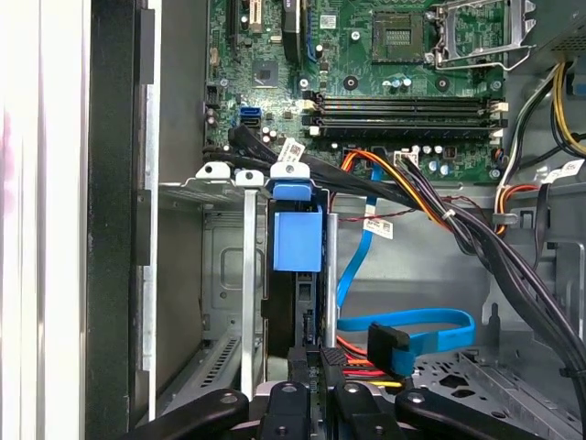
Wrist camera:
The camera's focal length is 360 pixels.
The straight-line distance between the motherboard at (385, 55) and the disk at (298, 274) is 224 mm.
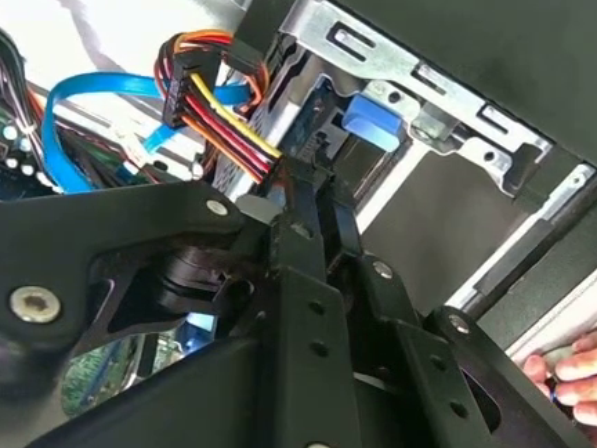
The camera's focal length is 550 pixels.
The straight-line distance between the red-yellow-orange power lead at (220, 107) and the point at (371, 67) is 46 mm.
